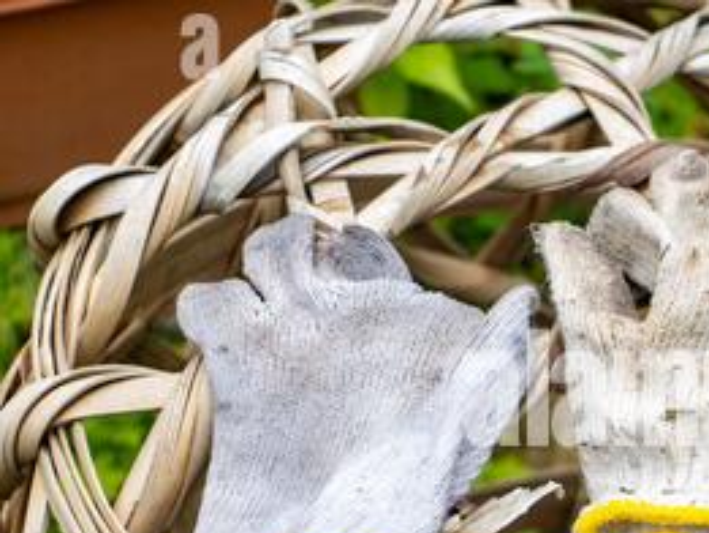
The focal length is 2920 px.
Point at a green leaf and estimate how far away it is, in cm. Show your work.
Location: (435, 72)
Endpoints: (403, 53), (474, 101)
Size in pixels = √((474 - 403)² + (101 - 53)²) = 86 px
Physical size ≈ 5.3 cm
Distance = focal length × physical size / size in pixels = 2920 × 5.3 / 86 = 180.0 cm
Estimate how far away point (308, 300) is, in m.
1.321
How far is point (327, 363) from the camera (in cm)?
130.6
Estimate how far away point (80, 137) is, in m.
1.551
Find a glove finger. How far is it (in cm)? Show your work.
Location: (490, 382)
Endpoints: (457, 496), (520, 286)
Size in pixels = √((520 - 457)² + (496 - 286)²) = 219 px
Physical size ≈ 9.7 cm
Distance = focal length × physical size / size in pixels = 2920 × 9.7 / 219 = 129.3 cm
